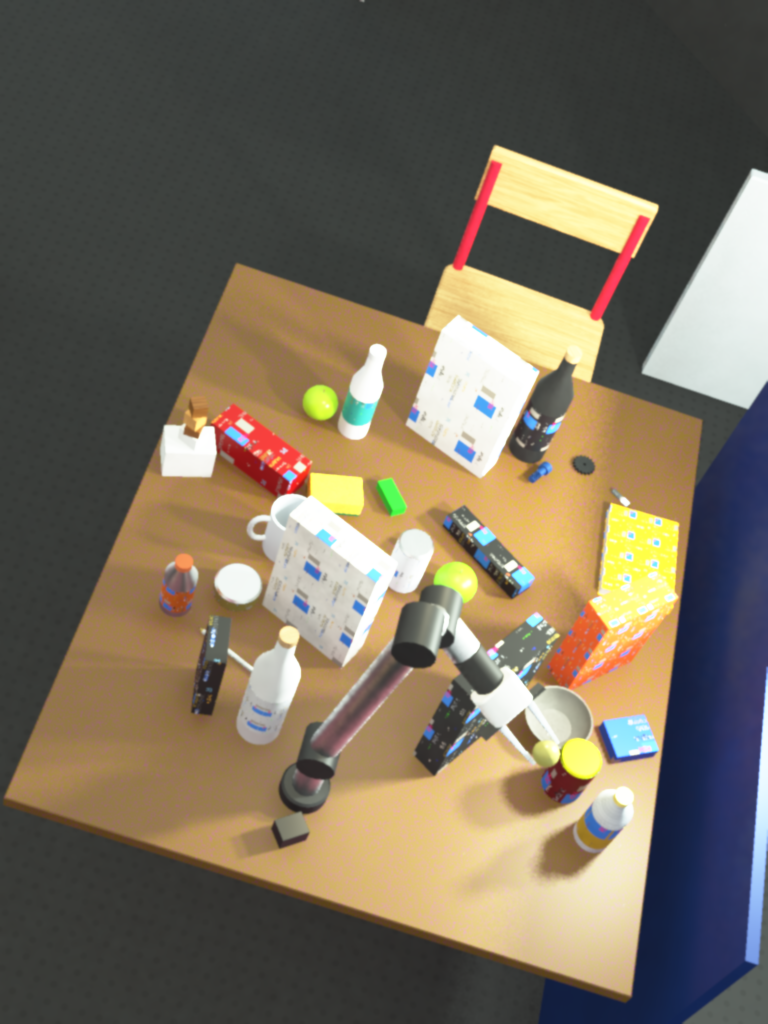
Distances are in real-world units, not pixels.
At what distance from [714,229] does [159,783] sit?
125.70 inches

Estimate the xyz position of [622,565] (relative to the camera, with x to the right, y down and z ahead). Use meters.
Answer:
(0.462, 0.104, 2.849)

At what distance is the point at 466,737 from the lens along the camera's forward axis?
2470 millimetres

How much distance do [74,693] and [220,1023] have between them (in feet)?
3.144

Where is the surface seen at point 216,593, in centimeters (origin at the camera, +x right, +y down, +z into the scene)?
(-29.7, 14.4, 260.5)

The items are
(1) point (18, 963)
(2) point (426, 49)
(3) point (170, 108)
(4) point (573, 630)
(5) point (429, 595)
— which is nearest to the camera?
(5) point (429, 595)

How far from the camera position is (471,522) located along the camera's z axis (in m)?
2.808

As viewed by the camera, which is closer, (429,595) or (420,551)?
(429,595)

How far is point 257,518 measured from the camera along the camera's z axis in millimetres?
2637

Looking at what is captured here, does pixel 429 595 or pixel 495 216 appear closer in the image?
pixel 429 595

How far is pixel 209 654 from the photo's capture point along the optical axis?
2347 millimetres

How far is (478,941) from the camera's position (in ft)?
7.757

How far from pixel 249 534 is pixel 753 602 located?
0.921 metres

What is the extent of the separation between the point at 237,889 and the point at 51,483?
1147 millimetres

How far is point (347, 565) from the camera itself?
2.398 meters

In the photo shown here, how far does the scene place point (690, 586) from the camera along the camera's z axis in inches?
122.60

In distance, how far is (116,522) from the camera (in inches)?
144.63
